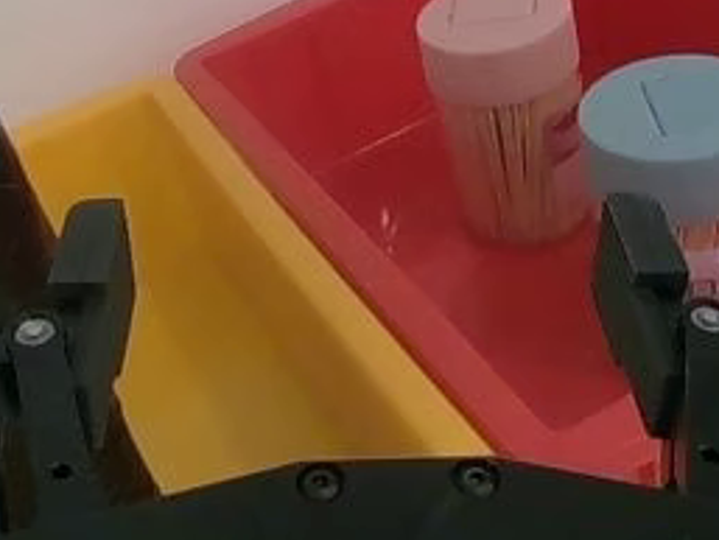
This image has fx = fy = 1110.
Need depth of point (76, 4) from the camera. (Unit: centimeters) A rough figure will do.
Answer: 42cm
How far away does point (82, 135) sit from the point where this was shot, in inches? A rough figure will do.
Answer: 16in
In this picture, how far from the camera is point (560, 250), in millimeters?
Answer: 385mm
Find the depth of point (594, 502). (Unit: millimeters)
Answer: 116mm
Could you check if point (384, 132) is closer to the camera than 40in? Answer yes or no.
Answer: yes
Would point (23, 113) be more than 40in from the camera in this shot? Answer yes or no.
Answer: no
